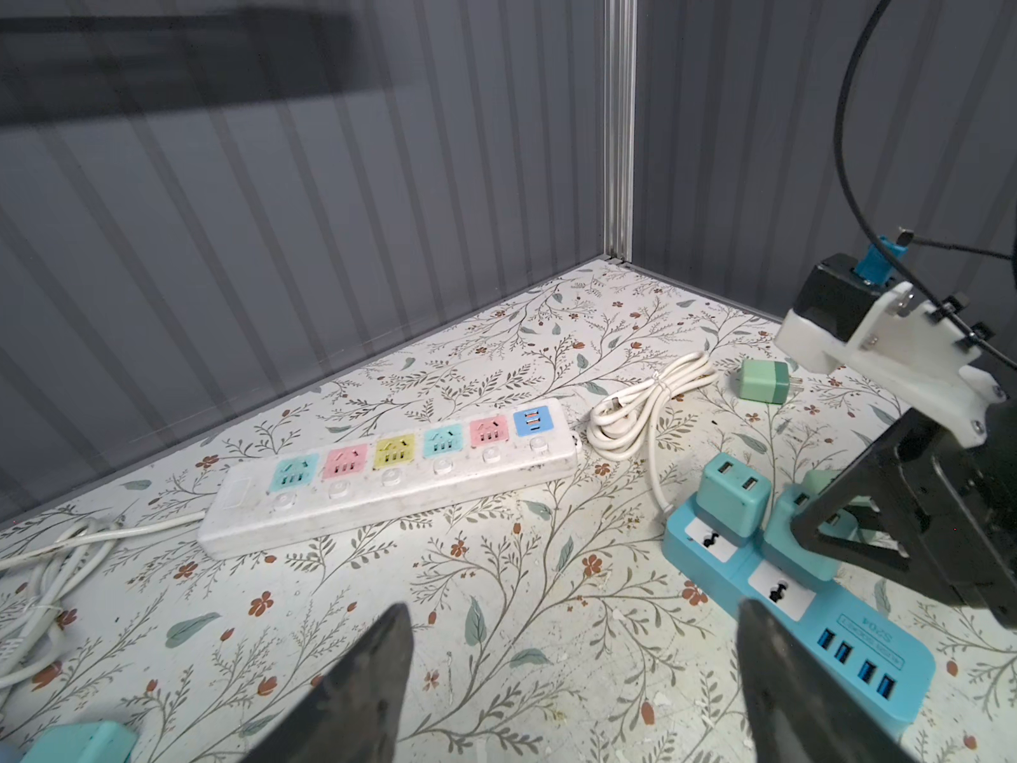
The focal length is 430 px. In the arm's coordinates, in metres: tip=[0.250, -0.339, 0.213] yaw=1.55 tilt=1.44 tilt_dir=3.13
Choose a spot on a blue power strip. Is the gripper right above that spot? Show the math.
Blue power strip: at (880, 663)
Going straight down, the gripper lands: below the image
Error right in the image ~ 0.163 m
Error up in the image ~ 0.062 m
Image right, in the arm's axes = (cos(yaw), sin(yaw)) = (cos(1.55), sin(1.55)) = (0.021, 1.000)
Image up, in the arm's axes = (-sin(yaw), cos(yaw)) = (-1.000, 0.021)
Move = error right * image right + error up * image up = 0.163 * (0.021, 1.000) + 0.062 * (-1.000, 0.021) = (-0.059, 0.164) m
Target = tip + move = (0.250, -0.339) + (-0.059, 0.164) = (0.191, -0.175) m
Distance to move = sqrt((-0.059)**2 + 0.164**2) = 0.174 m
Lined up (within 0.02 m)? 0.174 >= 0.02, so no
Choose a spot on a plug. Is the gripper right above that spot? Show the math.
Plug: at (735, 491)
Going straight down, the gripper lands: below the image
Error right in the image ~ 0.099 m
Error up in the image ~ 0.138 m
Image right, in the arm's axes = (cos(yaw), sin(yaw)) = (cos(1.55), sin(1.55)) = (0.021, 1.000)
Image up, in the arm's axes = (-sin(yaw), cos(yaw)) = (-1.000, 0.021)
Move = error right * image right + error up * image up = 0.099 * (0.021, 1.000) + 0.138 * (-1.000, 0.021) = (-0.136, 0.102) m
Target = tip + move = (0.250, -0.339) + (-0.136, 0.102) = (0.114, -0.237) m
Distance to move = sqrt((-0.136)**2 + 0.102**2) = 0.170 m
Lined up (within 0.02 m)? 0.170 >= 0.02, so no
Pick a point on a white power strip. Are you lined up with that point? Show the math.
White power strip: at (286, 499)
Going straight down, the gripper lands: below the image
Error right in the image ~ -0.238 m
Error up in the image ~ 0.189 m
Image right, in the arm's axes = (cos(yaw), sin(yaw)) = (cos(1.55), sin(1.55)) = (0.021, 1.000)
Image up, in the arm's axes = (-sin(yaw), cos(yaw)) = (-1.000, 0.021)
Move = error right * image right + error up * image up = -0.238 * (0.021, 1.000) + 0.189 * (-1.000, 0.021) = (-0.194, -0.234) m
Target = tip + move = (0.250, -0.339) + (-0.194, -0.234) = (0.056, -0.573) m
Distance to move = sqrt((-0.194)**2 + (-0.234)**2) = 0.304 m
Lined up (within 0.02 m)? 0.304 >= 0.02, so no
